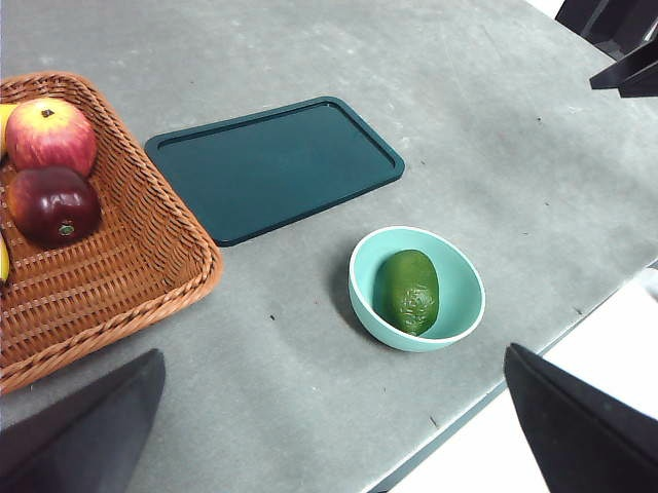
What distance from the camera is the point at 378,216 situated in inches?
20.09

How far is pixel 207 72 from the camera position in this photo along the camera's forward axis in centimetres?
60.1

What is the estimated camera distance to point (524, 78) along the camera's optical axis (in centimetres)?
79.2

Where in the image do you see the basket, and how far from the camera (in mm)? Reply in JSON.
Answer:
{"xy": [135, 267], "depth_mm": 394}

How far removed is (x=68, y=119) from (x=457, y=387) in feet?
1.315

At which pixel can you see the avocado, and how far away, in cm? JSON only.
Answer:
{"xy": [411, 291], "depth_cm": 39.7}

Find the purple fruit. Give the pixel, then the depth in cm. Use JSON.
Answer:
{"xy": [55, 203], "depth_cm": 35.6}

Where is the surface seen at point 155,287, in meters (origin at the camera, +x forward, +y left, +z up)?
(0.390, 0.151, -0.033)

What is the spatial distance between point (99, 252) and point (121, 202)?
0.050 m

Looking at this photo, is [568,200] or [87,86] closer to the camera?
[87,86]

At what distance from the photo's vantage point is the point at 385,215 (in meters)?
0.514

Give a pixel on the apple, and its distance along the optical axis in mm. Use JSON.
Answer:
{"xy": [50, 135], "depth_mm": 382}

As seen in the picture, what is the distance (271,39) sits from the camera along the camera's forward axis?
0.688 m

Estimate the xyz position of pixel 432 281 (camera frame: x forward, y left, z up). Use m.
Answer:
(0.409, -0.084, -0.031)

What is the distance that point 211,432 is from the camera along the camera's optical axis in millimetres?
336

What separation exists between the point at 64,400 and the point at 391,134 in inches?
22.02

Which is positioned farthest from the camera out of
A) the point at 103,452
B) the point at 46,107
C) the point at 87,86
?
the point at 87,86

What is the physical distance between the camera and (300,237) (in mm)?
466

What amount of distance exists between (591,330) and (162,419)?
411 millimetres

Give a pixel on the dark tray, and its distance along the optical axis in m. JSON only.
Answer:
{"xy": [272, 165], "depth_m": 0.518}

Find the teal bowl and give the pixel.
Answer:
(362, 298)

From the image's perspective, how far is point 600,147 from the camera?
2.322ft

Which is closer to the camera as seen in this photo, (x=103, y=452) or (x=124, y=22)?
(x=103, y=452)
